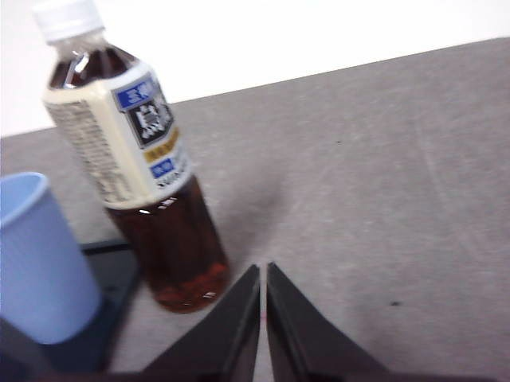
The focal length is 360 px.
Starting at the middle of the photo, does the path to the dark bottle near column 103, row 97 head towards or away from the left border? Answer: Towards.
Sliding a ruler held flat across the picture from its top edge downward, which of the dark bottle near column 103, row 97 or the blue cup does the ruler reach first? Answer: The dark bottle.
